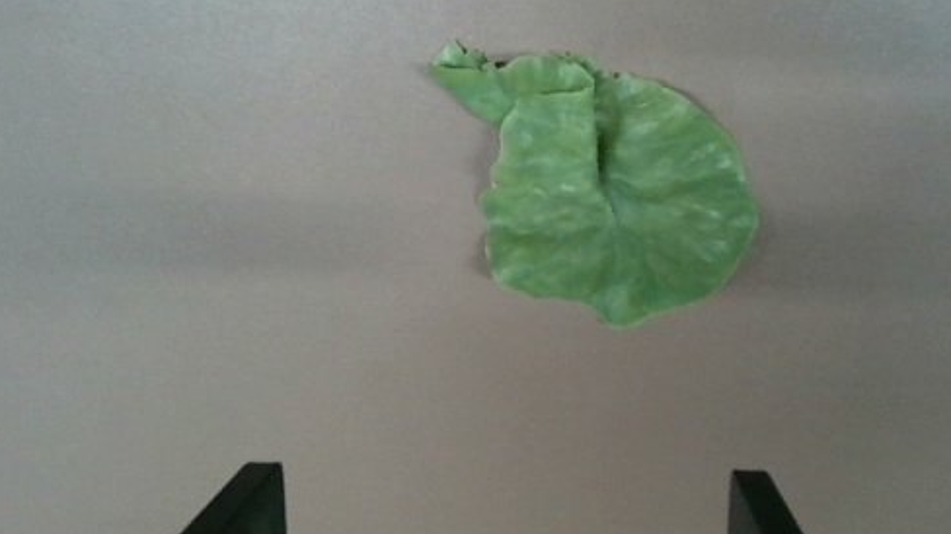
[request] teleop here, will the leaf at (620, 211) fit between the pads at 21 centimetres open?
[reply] yes
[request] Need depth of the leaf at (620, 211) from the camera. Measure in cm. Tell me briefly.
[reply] 31.0 centimetres from the camera.
